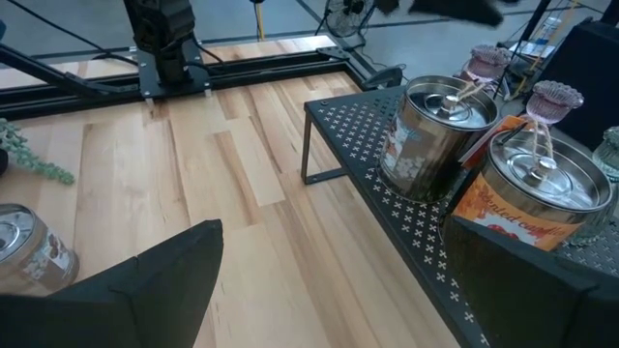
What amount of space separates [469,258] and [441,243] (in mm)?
188

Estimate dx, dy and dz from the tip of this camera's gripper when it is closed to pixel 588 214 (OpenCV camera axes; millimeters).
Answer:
(157, 4, 76)

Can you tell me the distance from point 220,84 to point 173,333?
61.6 centimetres

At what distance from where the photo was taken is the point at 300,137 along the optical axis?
55.3cm

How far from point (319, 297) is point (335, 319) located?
0.03 meters

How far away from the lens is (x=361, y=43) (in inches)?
110.29

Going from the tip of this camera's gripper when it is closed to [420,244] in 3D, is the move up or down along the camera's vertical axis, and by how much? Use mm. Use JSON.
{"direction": "down", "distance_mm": 39}

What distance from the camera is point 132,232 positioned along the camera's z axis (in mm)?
401

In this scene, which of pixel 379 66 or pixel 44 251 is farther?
pixel 379 66

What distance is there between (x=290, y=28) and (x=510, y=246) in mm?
3139

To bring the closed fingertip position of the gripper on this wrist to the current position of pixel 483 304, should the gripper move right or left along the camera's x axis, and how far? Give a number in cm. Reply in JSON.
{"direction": "right", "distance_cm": 3.9}

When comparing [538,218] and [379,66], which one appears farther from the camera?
[379,66]

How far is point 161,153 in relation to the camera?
0.50 m

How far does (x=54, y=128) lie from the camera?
0.52 m

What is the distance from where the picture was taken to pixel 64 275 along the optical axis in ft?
1.11

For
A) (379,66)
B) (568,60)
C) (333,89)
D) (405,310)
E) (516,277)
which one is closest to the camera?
(516,277)

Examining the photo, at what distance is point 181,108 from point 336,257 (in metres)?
0.40

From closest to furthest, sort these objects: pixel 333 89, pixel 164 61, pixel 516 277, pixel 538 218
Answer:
pixel 516 277 → pixel 538 218 → pixel 164 61 → pixel 333 89

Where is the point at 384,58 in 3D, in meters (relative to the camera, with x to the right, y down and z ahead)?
(0.656, -0.991, 2.647)

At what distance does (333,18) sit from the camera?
2.61 m

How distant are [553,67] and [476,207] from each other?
8.087 ft

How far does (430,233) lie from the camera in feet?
0.89

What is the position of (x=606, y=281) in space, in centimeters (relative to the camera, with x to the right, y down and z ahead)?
(6.0, 2.1, 6.2)

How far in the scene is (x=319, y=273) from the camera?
384mm

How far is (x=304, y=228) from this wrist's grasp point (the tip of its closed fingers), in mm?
322

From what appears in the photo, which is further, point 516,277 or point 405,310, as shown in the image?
point 405,310

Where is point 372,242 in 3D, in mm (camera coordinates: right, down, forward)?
(88, 89, 420)
